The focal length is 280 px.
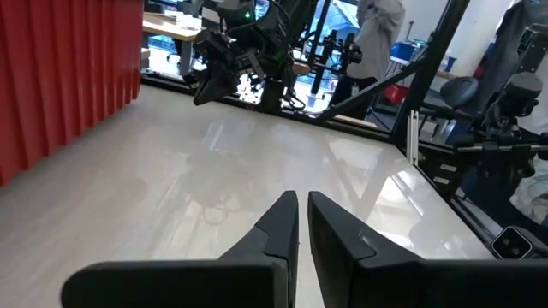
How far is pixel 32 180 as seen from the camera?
0.32 meters

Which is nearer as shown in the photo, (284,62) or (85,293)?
(85,293)

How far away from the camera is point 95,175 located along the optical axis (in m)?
0.35

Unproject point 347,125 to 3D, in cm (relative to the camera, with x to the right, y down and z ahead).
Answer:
(20.1, -8.9, 78.8)

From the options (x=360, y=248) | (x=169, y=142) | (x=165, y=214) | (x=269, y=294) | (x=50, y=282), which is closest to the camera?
(x=269, y=294)

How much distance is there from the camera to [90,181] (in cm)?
34.0

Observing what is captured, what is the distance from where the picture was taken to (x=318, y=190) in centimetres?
46.4

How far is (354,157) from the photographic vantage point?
0.63 meters

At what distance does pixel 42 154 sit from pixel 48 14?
149mm

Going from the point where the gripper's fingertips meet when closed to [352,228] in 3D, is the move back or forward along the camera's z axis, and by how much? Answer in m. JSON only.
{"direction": "back", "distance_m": 0.037}

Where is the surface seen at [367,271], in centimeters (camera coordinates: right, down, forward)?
(1.7, 2.2, 5.2)

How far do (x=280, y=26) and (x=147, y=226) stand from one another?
0.48m

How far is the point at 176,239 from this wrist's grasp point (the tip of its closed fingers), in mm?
226

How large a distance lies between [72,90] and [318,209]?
0.38 metres

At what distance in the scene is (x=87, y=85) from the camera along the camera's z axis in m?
0.37

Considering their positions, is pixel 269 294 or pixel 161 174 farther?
pixel 161 174

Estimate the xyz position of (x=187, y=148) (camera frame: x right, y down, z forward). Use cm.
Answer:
(-15.3, -1.4, 47.9)

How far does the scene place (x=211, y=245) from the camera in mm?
297

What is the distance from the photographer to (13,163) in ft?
0.88

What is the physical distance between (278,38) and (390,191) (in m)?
0.39

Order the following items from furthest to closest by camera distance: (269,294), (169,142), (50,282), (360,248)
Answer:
(169,142) → (50,282) → (360,248) → (269,294)

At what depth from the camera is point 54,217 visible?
11.03 inches

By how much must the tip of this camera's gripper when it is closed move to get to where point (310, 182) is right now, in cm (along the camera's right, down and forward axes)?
(4.9, 2.6, 37.0)

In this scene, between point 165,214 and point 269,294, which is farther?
point 165,214

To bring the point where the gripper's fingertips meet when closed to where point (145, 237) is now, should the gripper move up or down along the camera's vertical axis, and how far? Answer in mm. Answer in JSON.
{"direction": "down", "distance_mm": 65}

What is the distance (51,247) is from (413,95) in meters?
0.76

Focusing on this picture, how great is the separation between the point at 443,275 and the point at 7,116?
0.34m
